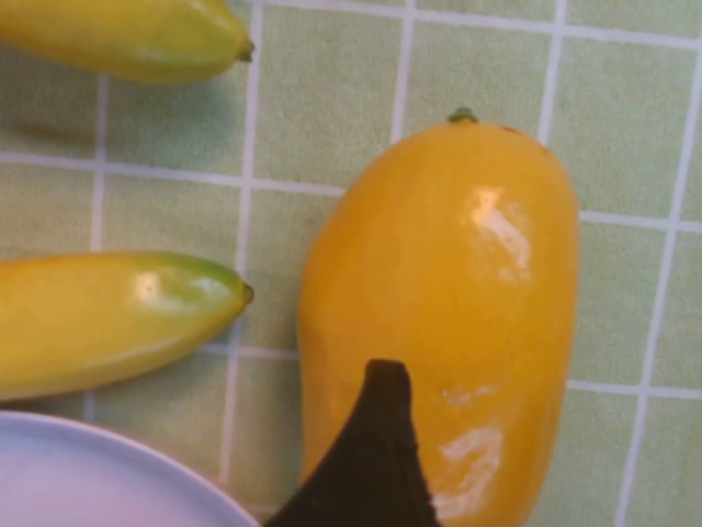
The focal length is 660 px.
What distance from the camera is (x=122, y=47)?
14.6 centimetres

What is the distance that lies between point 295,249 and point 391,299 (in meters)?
0.051

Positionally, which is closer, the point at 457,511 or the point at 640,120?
the point at 457,511

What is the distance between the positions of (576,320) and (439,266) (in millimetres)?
69

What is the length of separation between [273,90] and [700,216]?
0.117 meters

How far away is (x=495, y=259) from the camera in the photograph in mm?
134

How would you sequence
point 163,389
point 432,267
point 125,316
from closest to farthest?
point 432,267, point 125,316, point 163,389

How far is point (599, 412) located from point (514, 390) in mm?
67

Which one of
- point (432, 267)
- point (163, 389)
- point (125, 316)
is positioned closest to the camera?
point (432, 267)

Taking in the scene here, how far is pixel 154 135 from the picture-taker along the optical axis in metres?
0.174

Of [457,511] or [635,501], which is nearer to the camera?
[457,511]

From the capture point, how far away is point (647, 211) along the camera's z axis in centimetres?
17.7

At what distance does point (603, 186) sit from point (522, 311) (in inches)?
2.40

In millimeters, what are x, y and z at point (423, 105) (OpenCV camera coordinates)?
(20, -43, 172)

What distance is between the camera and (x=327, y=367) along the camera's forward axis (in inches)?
5.67

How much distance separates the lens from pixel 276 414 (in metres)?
0.190

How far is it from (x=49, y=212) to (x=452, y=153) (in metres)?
0.109

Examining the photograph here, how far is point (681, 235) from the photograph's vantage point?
0.179m

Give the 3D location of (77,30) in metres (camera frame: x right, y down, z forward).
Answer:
(-0.058, -0.052, 0.144)

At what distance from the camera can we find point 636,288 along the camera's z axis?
0.181 meters

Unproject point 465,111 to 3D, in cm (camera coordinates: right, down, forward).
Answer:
(3.0, -4.1, 16.8)

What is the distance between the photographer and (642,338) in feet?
0.605

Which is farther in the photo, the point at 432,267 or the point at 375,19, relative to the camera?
the point at 375,19
